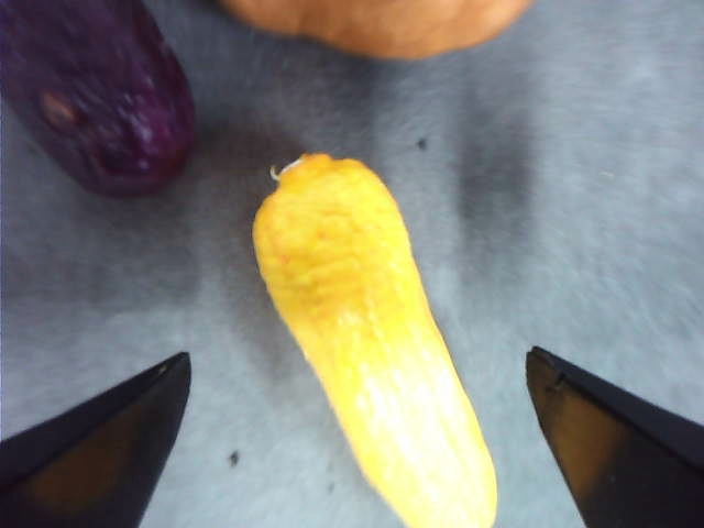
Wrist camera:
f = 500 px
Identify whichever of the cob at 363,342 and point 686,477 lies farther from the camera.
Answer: The cob at 363,342 is the farther one.
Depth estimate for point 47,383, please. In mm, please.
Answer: 152 millimetres or so.
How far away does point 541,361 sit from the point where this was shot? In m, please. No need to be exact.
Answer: It's 0.12 metres away.
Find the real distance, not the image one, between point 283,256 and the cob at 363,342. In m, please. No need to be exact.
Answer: I get 0.03 metres.
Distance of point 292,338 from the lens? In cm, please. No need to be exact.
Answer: Somewhere near 17 centimetres.
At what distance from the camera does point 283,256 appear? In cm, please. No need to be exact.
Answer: Looks like 14 centimetres.
